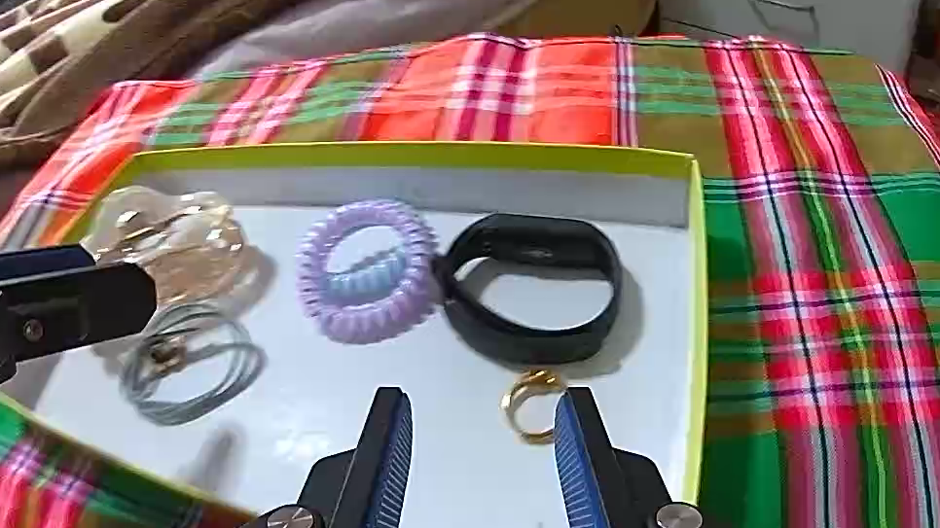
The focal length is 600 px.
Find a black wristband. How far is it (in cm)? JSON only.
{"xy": [512, 238], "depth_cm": 21.3}
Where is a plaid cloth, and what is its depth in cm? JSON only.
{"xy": [885, 404], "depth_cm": 15.6}
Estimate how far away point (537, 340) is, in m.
0.182
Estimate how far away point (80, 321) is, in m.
0.116
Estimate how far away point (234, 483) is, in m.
0.176
